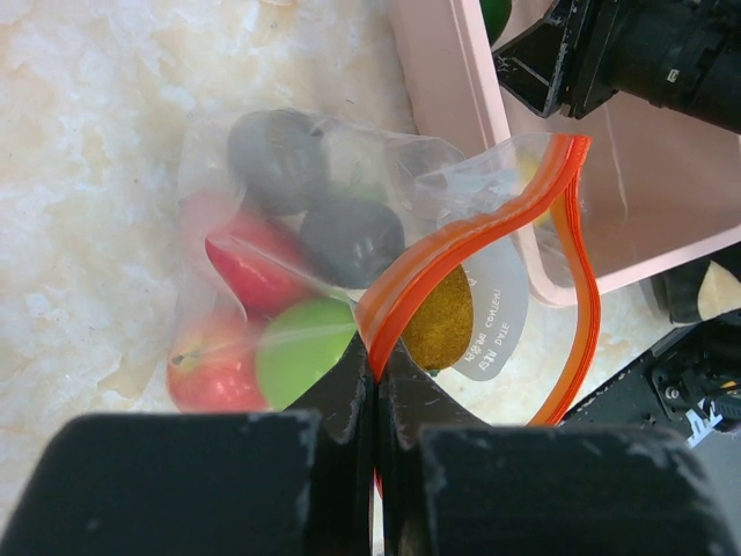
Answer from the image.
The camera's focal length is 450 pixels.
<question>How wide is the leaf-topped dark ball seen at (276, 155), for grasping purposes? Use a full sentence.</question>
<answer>The leaf-topped dark ball seen at (276, 155) is approximately 7.5 centimetres in width.</answer>
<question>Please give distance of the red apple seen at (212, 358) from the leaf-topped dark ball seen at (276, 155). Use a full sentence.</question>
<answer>The red apple seen at (212, 358) and the leaf-topped dark ball seen at (276, 155) sit about 16.2 centimetres from each other.</answer>
